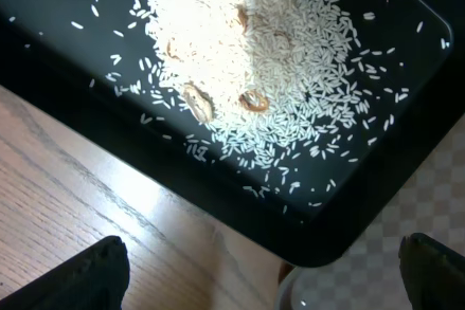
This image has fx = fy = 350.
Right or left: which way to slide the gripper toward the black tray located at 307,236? right
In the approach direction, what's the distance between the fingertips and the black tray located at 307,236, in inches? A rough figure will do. approximately 4 inches
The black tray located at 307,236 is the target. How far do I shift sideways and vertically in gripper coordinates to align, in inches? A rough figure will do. 1 inch to the right and 4 inches down
